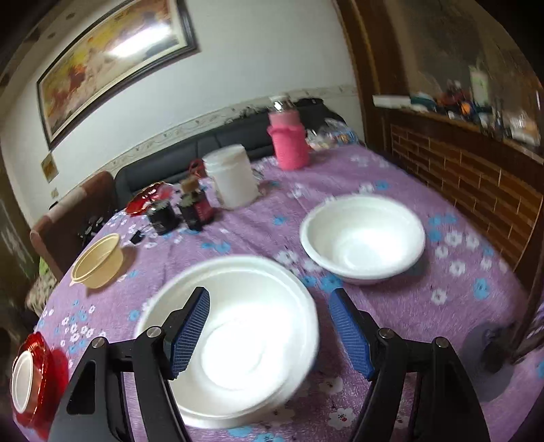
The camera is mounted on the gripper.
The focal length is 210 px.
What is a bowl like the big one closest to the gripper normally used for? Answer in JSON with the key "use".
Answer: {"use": "holding or serving food"}
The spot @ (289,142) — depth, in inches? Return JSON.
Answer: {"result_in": 17.5}
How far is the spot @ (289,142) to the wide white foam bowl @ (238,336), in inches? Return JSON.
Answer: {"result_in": 16.2}
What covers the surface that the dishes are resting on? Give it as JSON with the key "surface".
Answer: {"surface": "a purple cloth with a flower pattern"}
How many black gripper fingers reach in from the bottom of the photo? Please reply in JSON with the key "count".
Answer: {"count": 2}
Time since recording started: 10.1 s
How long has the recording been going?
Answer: 10.1 seconds
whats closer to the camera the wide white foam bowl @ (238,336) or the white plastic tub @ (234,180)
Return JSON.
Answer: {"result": "wide white foam bowl"}
